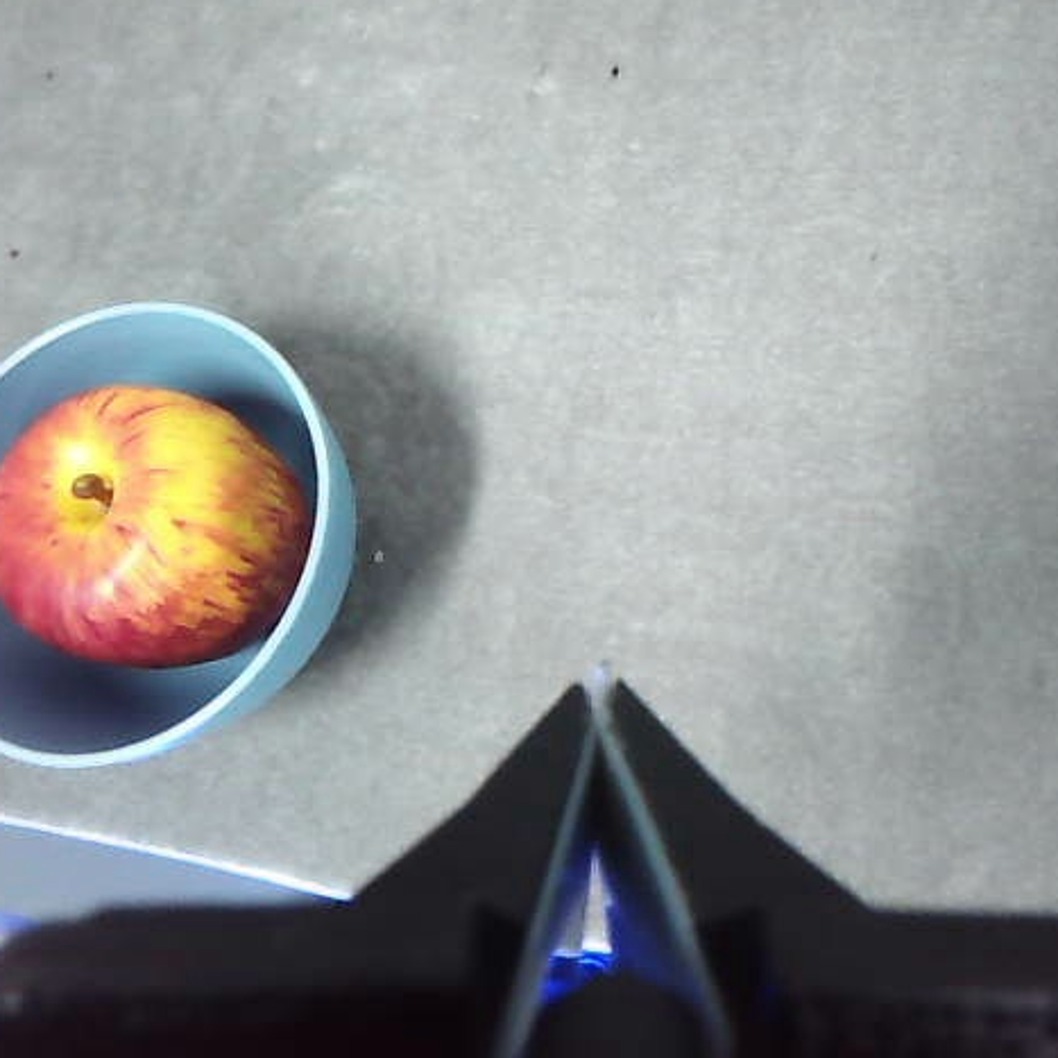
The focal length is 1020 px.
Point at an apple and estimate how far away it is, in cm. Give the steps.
Position in the image: (143, 524)
Edge pixels: (101, 660), (189, 396)
Apparent span = sqrt((189 - 101)^2 + (660 - 396)^2) = 278 px
Physical span ≈ 7.0 cm
Depth = focal length * physical span / apparent span = 1020 * 7.0 / 278 = 25.7 cm
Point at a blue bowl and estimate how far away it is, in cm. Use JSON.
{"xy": [37, 705], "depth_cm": 26.9}
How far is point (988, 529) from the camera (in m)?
0.266
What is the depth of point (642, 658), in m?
0.278
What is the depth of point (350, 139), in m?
0.342
